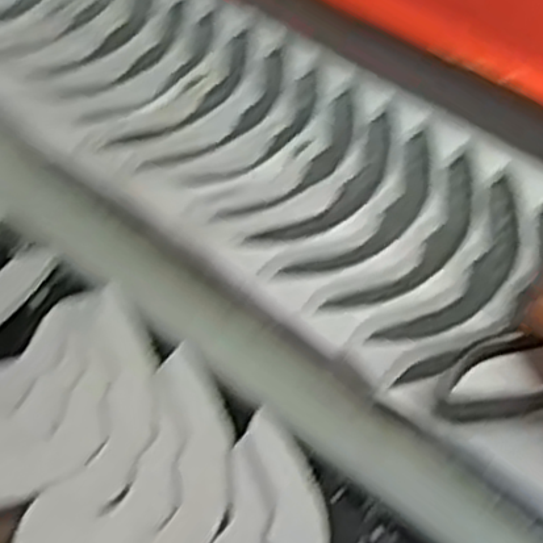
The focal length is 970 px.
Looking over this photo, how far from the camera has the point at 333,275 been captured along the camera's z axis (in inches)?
26.80

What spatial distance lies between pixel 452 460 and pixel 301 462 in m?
0.098

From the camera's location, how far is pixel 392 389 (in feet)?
2.001

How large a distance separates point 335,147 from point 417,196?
0.080 m

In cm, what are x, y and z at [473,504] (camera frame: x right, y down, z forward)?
(12.4, 14.1, 59.3)

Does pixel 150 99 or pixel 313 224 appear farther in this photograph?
pixel 150 99

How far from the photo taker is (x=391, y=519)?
0.618 metres

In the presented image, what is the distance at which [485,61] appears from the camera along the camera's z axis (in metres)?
0.669

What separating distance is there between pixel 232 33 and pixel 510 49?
0.909 ft

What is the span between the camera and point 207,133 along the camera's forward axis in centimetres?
76.8

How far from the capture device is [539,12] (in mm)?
630

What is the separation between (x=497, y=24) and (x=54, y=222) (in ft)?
1.176

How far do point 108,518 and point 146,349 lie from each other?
0.125 meters

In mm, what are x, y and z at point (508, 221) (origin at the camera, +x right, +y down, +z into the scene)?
(172, -36, 689)

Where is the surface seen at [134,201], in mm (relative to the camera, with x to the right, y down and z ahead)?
(-102, -53, 735)

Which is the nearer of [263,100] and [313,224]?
[313,224]

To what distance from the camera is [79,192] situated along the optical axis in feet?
2.464

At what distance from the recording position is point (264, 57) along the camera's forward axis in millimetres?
814

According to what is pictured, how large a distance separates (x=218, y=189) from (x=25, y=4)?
0.296 meters

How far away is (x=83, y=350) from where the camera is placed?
68.2 centimetres
